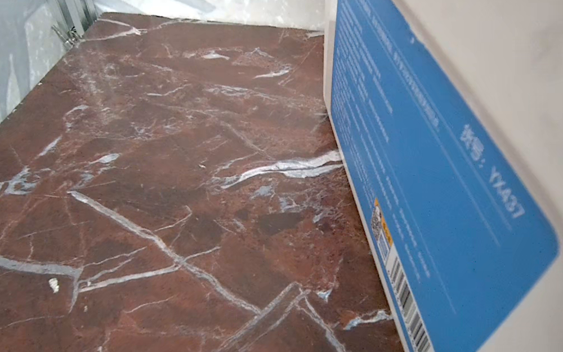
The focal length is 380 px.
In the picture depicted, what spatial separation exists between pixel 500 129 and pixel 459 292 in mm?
49

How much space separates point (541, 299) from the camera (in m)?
0.08

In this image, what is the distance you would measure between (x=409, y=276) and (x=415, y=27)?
0.09 meters

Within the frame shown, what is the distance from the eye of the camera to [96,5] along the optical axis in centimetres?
44.3

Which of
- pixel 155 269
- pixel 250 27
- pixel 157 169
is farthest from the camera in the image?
pixel 250 27

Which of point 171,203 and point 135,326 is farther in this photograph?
point 171,203

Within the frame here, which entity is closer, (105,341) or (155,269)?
(105,341)

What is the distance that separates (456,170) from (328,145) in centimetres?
16.6

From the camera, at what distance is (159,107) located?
30.0 centimetres

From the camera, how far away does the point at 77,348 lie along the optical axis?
0.17 meters

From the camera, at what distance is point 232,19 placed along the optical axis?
1.445 ft

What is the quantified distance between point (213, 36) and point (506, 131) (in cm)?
33.6

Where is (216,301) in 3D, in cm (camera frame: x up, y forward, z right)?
(-6.0, 18.8, -3.3)

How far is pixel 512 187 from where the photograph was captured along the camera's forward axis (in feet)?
0.28

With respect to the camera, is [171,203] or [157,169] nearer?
[171,203]

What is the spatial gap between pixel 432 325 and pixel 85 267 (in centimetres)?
17.4

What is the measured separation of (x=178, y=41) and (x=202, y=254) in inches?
9.16

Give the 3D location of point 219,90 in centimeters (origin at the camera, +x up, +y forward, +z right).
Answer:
(6.3, 31.8, -4.9)

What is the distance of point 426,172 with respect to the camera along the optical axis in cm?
12.8

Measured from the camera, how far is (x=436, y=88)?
0.382 ft

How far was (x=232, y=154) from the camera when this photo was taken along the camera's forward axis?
0.868ft

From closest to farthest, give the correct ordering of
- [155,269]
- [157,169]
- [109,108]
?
[155,269] < [157,169] < [109,108]

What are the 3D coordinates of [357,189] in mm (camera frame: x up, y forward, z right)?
(-8, 217, 44)
